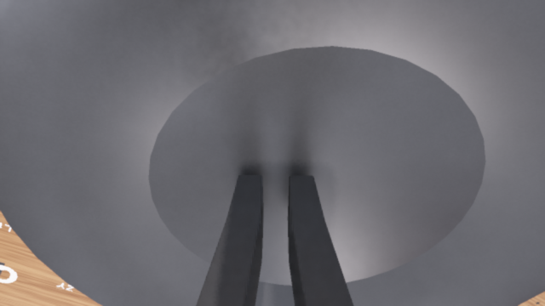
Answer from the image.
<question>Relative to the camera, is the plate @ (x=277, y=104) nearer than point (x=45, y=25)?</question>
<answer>no</answer>
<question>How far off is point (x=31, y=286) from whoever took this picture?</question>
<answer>7.2 inches</answer>
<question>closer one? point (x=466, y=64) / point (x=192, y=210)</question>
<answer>point (x=466, y=64)</answer>
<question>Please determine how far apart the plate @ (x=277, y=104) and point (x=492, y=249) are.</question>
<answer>4.3 inches</answer>
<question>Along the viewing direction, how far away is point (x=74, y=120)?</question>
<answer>4.0 inches</answer>
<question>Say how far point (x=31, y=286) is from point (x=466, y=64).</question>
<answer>8.7 inches</answer>
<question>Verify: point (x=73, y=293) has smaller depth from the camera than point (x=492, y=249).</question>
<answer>no</answer>
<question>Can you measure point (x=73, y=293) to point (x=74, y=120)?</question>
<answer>5.1 inches</answer>
